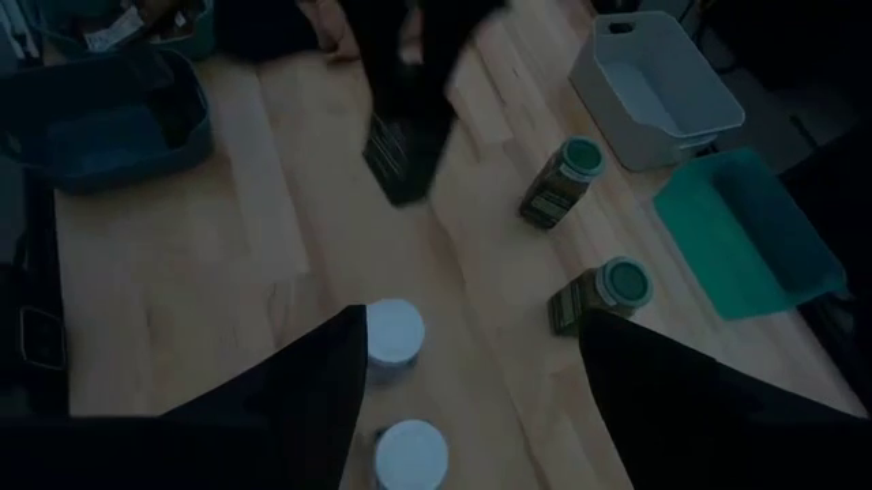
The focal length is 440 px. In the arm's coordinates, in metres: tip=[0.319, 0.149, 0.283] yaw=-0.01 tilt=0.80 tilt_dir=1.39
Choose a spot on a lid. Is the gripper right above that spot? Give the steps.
Lid: at (410, 448)
Spot straight below the gripper: (392, 411)
Error right in the image ≈ 0.005 m
Error up in the image ≈ -0.029 m
Image right, in the arm's axes = (cos(yaw), sin(yaw)) = (cos(-0.01), sin(-0.01)) = (1.000, -0.010)
Image up, in the arm's axes = (-sin(yaw), cos(yaw)) = (0.010, 1.000)
Move = error right · image right + error up · image up = 0.005 · (1.000, -0.010) + (-0.029) · (0.010, 1.000) = (0.005, -0.029) m
Target = tip + move = (0.319, 0.149) + (0.005, -0.029) = (0.324, 0.120) m
Distance to move = √(0.005² + (-0.029)²) = 0.029 m
Lined up (within 0.02 m)? 0.029 ≥ 0.02, so no
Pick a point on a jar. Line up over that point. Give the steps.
Jar: at (609, 287)
Spot straight below the gripper: (392, 411)
Error right in the image ≈ 0.164 m
Error up in the image ≈ 0.090 m
Image right, in the arm's axes = (cos(yaw), sin(yaw)) = (cos(-0.01), sin(-0.01)) = (1.000, -0.010)
Image up, in the arm's axes = (-sin(yaw), cos(yaw)) = (0.010, 1.000)
Move = error right · image right + error up · image up = 0.164 · (1.000, -0.010) + 0.090 · (0.010, 1.000) = (0.165, 0.088) m
Target = tip + move = (0.319, 0.149) + (0.165, 0.088) = (0.484, 0.237) m
Distance to move = √(0.165² + 0.088²) = 0.187 m
Lined up to begin with (within 0.02 m)? 0.187 ≥ 0.02, so no
